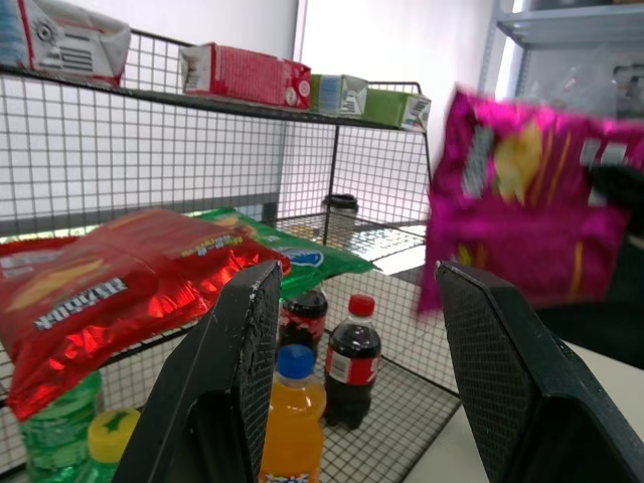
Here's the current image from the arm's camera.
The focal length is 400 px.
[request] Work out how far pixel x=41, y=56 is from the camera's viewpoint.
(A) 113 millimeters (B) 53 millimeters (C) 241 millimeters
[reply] (C) 241 millimeters
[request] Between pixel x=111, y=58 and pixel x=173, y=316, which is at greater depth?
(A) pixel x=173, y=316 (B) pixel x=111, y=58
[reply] (B) pixel x=111, y=58
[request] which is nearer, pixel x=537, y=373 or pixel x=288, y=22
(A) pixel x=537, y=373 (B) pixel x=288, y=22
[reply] (A) pixel x=537, y=373
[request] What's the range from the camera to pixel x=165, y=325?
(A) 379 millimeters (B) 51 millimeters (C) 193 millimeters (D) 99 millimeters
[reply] (C) 193 millimeters
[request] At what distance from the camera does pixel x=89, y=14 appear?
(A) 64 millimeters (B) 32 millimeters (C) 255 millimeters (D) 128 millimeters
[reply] (C) 255 millimeters
